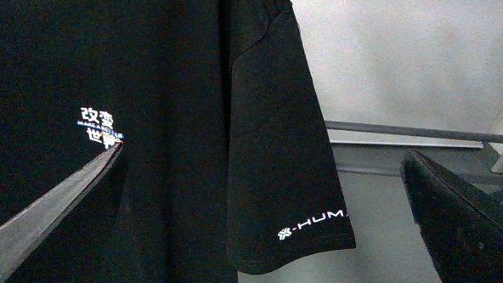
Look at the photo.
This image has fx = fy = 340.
the black T-shirt seen at (x=129, y=13) camera range (cm)	24.1
lateral correction for the black T-shirt seen at (x=129, y=13)	left
